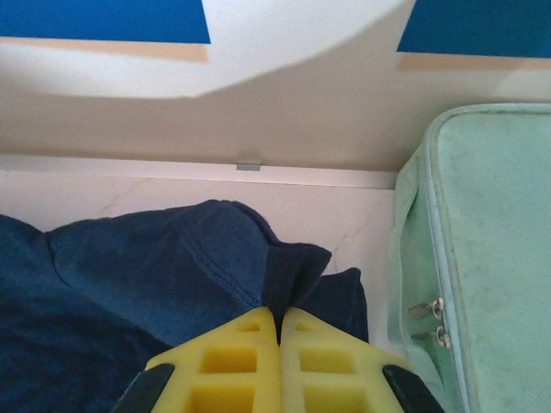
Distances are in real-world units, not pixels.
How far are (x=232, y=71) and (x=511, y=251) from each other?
22.0cm

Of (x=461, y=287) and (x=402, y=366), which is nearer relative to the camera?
(x=402, y=366)

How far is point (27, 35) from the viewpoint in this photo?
8.96 inches

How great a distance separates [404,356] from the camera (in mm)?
260

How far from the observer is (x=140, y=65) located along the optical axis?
0.244 m

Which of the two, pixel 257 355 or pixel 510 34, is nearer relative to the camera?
pixel 257 355

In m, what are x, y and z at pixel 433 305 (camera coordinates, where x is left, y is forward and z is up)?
(-0.097, 0.205, -0.061)

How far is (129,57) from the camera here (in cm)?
23.8

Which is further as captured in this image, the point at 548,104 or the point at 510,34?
the point at 548,104

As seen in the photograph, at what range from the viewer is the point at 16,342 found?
26.1 cm

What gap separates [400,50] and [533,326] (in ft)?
0.603

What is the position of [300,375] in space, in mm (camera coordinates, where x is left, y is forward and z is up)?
(-5, 61, -30)

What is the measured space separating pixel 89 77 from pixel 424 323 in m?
0.295

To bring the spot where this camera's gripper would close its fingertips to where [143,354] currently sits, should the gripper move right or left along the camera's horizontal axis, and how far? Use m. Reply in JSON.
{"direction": "left", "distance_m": 0.103}

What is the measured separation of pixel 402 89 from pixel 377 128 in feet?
0.149

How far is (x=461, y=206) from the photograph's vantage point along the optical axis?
21.9cm

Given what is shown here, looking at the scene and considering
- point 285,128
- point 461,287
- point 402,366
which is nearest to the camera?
point 402,366

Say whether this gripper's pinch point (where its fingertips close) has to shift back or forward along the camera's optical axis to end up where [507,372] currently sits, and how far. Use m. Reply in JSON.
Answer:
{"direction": "forward", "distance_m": 0.086}

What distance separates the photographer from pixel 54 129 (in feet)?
1.051

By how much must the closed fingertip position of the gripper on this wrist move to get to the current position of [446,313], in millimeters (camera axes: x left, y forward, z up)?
(-98, 100, -28)

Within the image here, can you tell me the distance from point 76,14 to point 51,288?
0.205m

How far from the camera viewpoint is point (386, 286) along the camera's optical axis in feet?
0.939

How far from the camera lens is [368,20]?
0.201 m

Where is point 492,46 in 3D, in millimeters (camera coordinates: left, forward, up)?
(-137, 211, 101)

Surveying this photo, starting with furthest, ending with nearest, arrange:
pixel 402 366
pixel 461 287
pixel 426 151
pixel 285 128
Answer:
pixel 285 128 > pixel 426 151 > pixel 461 287 > pixel 402 366

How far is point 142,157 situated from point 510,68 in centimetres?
32.4

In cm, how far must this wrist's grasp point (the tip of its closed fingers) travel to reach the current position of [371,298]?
20.9
